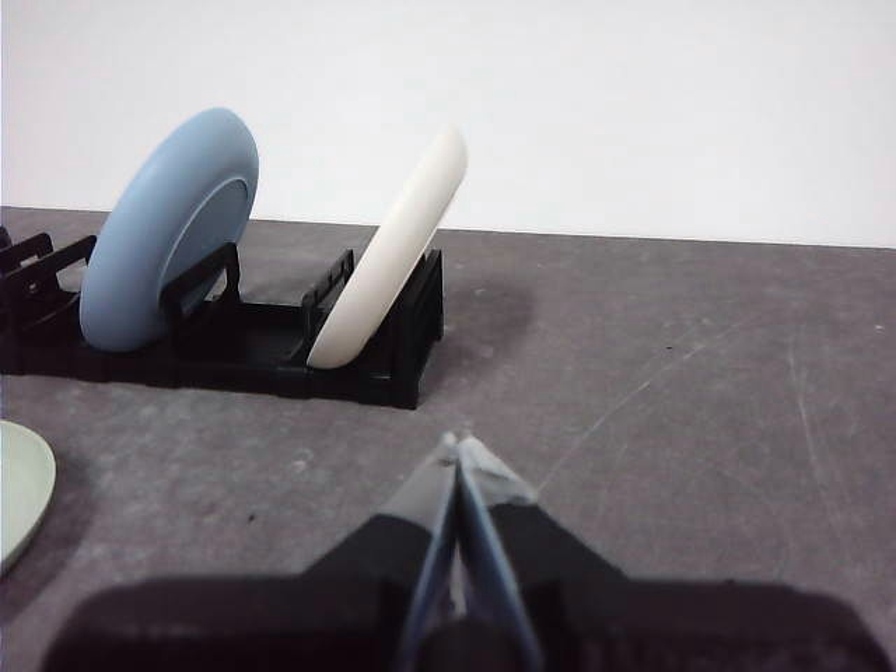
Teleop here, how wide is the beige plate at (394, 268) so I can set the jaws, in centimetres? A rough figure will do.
Looks like 3cm.
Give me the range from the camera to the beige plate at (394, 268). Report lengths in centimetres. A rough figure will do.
That's 37cm.
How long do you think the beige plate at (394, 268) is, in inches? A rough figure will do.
It's 7in long.
